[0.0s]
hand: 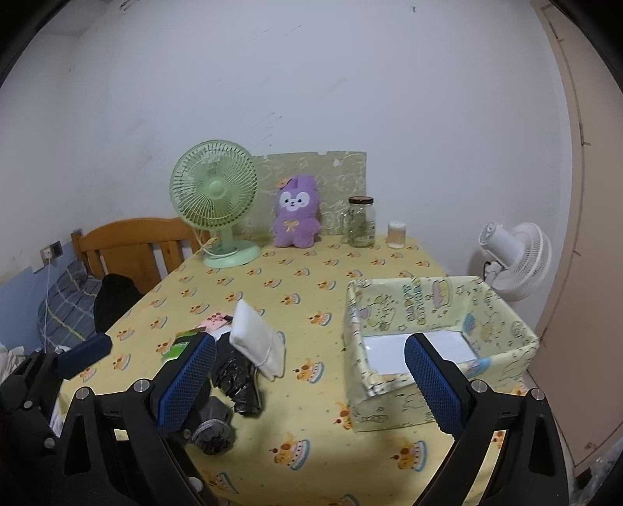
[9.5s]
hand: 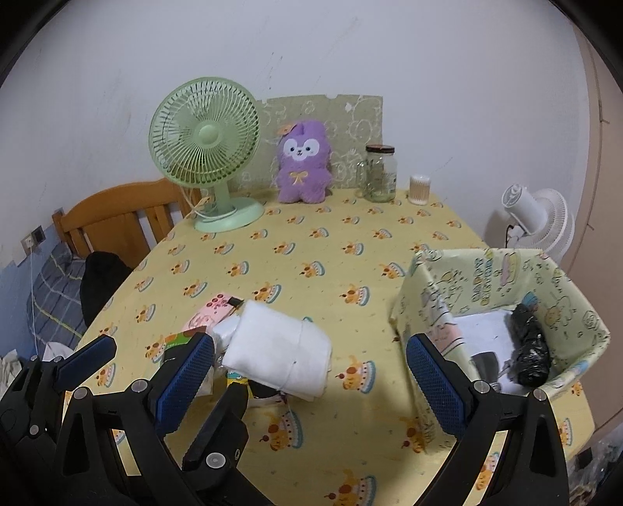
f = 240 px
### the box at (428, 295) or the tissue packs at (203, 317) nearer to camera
box

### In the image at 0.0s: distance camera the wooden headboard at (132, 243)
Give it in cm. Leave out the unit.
84.6

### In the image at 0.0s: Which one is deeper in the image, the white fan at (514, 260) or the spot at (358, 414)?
white fan at (514, 260)

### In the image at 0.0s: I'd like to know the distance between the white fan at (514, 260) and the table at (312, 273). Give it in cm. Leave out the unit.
66.4

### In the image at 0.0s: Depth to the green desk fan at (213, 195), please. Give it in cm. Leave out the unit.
48.9

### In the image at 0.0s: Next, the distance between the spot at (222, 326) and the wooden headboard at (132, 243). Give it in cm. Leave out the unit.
81.7

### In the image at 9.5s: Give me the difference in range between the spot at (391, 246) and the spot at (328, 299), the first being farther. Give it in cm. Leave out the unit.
9.2

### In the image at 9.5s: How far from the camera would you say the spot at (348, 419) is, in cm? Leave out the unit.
17.6

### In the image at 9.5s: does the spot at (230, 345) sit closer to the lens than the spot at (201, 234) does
yes

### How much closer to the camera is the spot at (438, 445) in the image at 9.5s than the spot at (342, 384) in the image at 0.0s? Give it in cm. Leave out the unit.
14.0

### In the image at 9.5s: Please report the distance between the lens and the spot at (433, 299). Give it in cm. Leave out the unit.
15.3

